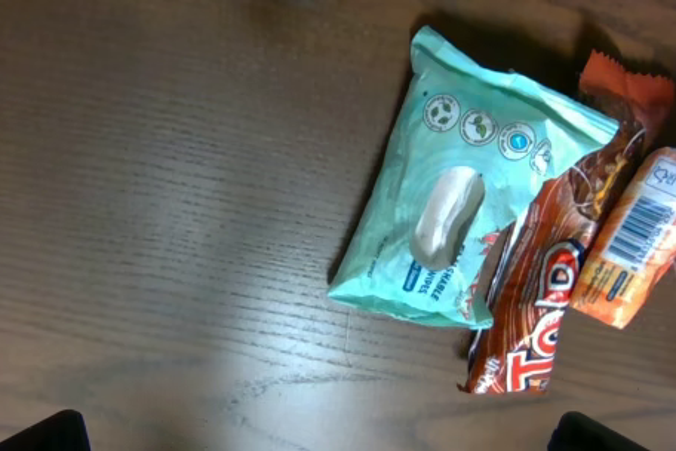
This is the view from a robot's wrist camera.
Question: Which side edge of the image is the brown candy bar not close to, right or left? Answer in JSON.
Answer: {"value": "left"}

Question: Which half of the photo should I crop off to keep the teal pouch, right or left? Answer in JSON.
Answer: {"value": "left"}

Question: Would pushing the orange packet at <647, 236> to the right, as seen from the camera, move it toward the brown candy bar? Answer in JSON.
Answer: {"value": "no"}

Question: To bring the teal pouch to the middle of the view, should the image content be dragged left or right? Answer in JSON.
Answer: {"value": "left"}

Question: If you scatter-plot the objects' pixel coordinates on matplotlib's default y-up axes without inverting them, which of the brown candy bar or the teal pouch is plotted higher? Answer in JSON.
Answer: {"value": "the brown candy bar"}

